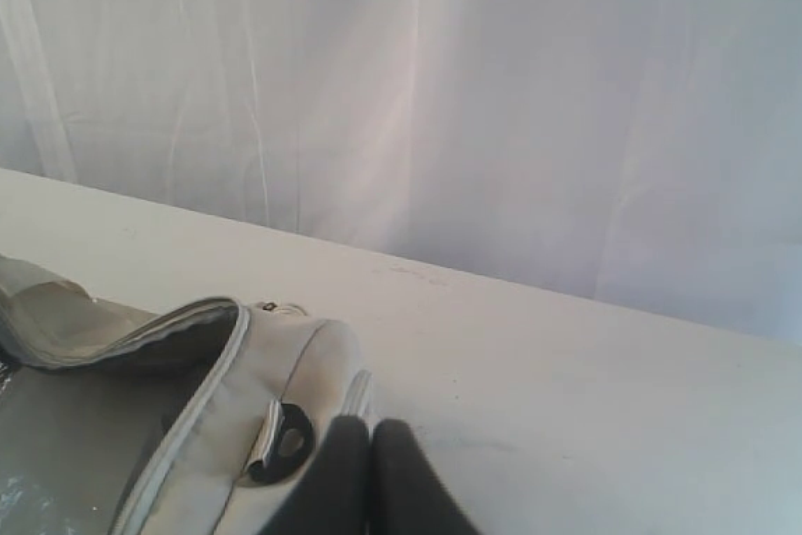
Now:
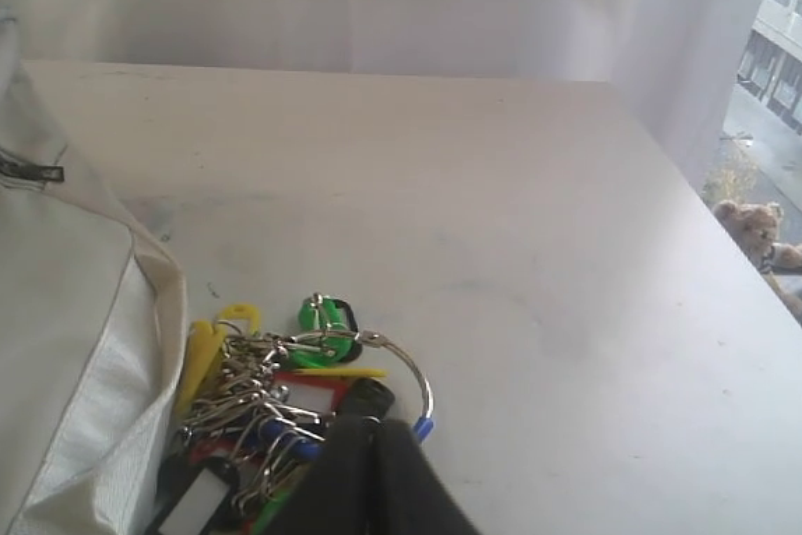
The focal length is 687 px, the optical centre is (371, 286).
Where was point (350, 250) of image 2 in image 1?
[568, 532]
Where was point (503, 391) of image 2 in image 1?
out of view
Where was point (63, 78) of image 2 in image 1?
[358, 270]
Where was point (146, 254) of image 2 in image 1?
hidden
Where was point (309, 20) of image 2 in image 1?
[569, 244]
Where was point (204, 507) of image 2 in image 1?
out of view
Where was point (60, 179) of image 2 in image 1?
hidden
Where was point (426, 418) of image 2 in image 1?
out of view
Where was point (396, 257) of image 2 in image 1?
out of view
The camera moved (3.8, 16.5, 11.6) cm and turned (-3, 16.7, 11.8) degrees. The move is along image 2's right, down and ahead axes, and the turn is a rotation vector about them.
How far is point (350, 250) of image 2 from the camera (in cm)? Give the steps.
Match in image 1: (568, 532)
Lens distortion: small
With the camera's turn undone = (568, 532) rotated by (3, -16.7, -11.8) degrees = (402, 459)
Parallax in y = 459 - 250 = 209 px
Pixels from centre = 459 - 286 = 173 px
Depth = (focal length * move down - pixels from centre * move ahead) / parallax = (687 * 16.5 - 173 * 11.6) / 209 = (11335.5 - 2006.8) / 209 = 9328.7 / 209 = 44.6 cm
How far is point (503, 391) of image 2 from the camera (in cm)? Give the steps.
Match in image 1: out of view, so can't triangulate
Depth: about 35.3 cm
